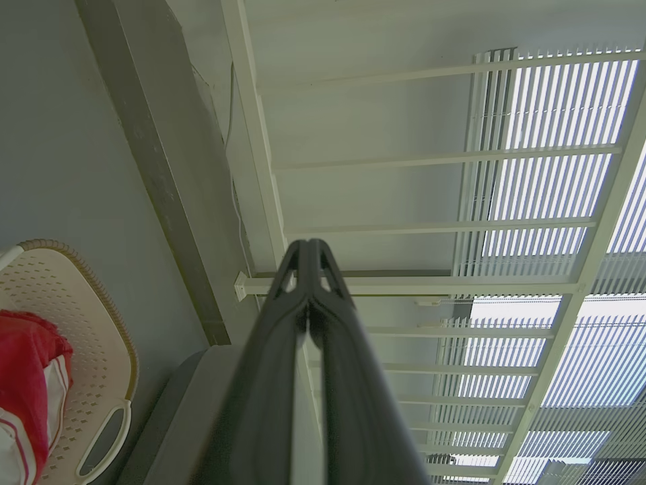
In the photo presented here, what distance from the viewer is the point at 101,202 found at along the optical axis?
56.8 centimetres

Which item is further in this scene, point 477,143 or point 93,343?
point 477,143

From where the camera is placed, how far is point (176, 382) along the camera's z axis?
2.290ft

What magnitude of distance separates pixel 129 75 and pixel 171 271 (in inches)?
17.49

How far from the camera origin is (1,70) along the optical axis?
38.5cm

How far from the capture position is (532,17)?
2.432ft

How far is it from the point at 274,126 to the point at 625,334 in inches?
54.16

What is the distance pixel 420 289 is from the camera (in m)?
0.99

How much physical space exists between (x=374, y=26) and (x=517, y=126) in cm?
42.7

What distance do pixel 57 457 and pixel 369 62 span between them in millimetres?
974

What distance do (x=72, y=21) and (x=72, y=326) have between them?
509mm

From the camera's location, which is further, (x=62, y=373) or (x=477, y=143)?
(x=477, y=143)

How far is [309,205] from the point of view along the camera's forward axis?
3.551ft

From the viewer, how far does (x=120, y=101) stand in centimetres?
59.4

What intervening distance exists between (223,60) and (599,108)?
0.92 m

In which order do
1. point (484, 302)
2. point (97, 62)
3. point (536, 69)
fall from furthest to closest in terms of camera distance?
point (484, 302) > point (536, 69) > point (97, 62)

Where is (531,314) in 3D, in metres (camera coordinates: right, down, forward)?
(0.655, 0.227, 1.078)

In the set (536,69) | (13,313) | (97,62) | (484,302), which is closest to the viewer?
(13,313)

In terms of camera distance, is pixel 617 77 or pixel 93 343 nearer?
pixel 93 343

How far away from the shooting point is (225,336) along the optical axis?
963 millimetres

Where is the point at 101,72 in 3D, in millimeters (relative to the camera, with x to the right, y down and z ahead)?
(-415, -321, 563)

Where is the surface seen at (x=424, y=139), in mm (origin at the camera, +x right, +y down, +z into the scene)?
(290, -296, 959)

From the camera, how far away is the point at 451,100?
2.920ft
